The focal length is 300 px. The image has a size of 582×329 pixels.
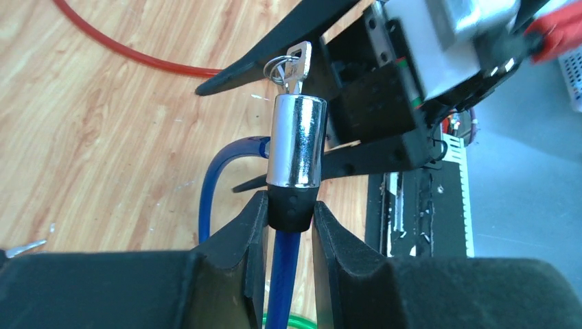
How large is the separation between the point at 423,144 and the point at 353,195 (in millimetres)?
245

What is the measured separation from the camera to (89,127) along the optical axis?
36.0 centimetres

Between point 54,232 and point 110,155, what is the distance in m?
0.098

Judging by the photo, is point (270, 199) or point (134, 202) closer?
point (270, 199)

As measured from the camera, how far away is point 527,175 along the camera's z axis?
484 millimetres

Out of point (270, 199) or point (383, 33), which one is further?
point (383, 33)

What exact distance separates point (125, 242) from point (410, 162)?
0.308 meters

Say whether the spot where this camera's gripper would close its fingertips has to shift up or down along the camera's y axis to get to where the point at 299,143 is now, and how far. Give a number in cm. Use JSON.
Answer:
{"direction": "up", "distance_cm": 2.8}

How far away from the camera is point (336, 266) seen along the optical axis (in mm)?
70

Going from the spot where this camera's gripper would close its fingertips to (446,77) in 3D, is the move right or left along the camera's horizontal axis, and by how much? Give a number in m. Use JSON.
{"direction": "right", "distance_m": 0.074}

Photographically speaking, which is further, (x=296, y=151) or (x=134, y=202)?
(x=134, y=202)

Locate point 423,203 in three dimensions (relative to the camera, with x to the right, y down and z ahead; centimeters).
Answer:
(18.2, 5.1, 42.2)

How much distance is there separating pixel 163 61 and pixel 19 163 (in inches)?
8.15

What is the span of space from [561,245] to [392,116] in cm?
46.6

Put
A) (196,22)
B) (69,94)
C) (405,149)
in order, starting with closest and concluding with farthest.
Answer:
(405,149) < (69,94) < (196,22)

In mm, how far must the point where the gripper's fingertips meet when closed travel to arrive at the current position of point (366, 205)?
274

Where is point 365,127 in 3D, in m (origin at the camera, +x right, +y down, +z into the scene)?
(0.044, -0.025, 0.188)

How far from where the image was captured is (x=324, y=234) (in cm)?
9.9

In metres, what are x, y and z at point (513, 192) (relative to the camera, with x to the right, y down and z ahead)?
(0.343, 0.039, 0.464)

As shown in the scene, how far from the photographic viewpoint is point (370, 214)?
40.2 cm

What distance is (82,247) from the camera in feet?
1.018

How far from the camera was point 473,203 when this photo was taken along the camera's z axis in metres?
0.439

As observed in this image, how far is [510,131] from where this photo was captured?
516mm

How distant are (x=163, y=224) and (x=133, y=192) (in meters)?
0.052

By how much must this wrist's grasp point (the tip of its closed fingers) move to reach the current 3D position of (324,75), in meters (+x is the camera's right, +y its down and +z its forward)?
(0.020, -0.080, 0.050)

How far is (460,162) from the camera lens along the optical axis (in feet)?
1.523

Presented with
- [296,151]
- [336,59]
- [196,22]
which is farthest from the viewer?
[196,22]
